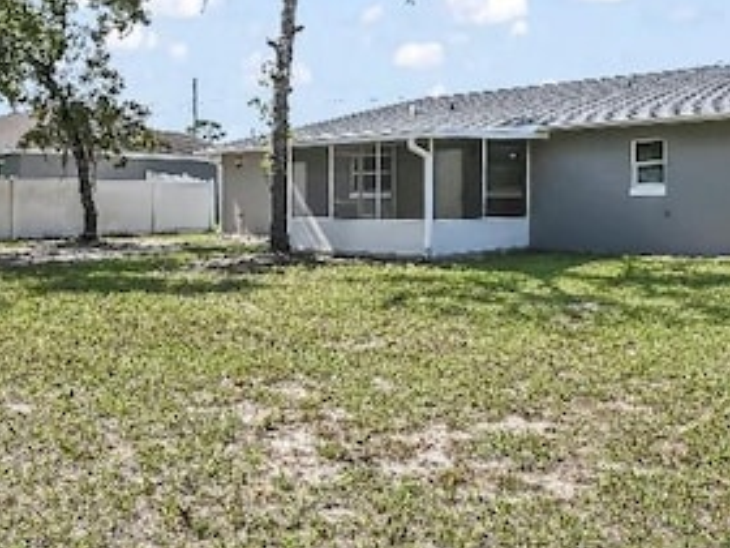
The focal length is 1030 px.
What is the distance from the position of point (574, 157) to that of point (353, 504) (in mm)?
15254

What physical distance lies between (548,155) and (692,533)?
1559 centimetres

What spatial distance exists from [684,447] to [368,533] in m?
2.36

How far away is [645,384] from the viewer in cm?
804

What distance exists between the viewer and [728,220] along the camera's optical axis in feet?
57.2

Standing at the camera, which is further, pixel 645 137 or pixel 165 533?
pixel 645 137

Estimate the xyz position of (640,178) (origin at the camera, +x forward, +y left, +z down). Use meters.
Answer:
(18.61, -4.91, -1.72)

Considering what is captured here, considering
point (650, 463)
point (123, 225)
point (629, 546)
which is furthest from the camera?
point (123, 225)

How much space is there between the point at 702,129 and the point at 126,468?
14179 millimetres

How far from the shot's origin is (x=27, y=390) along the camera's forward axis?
7678mm

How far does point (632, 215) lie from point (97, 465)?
14.6m

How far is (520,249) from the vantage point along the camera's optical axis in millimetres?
20306

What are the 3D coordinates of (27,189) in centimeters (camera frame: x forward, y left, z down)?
(2778, 920, -232)

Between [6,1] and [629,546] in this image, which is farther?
[6,1]

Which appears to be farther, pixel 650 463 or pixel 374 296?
pixel 374 296

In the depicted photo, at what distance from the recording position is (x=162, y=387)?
7.76 metres

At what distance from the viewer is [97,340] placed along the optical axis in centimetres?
984

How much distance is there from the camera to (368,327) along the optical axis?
35.7 ft

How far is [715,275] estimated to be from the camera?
48.8 ft

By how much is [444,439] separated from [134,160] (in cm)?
3314

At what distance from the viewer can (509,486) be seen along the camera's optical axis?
18.0ft

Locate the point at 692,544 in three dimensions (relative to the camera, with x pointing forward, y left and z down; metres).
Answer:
(4.70, -1.42, 1.16)

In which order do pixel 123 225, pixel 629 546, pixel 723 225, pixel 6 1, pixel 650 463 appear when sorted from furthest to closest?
pixel 123 225
pixel 6 1
pixel 723 225
pixel 650 463
pixel 629 546
